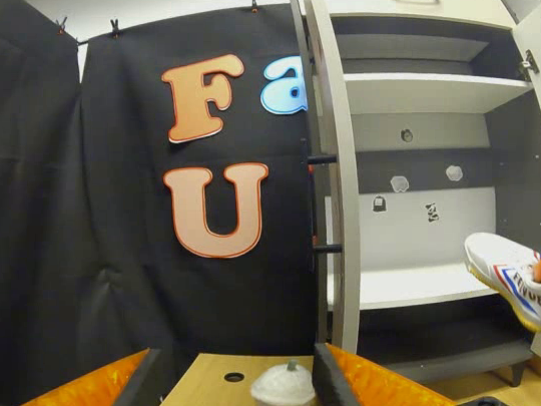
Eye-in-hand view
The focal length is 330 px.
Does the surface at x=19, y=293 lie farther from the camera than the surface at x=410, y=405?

Yes.

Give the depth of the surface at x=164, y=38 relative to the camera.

38.0in.

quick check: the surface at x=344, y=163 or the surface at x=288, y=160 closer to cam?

The surface at x=344, y=163.

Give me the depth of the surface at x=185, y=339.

35.8in.

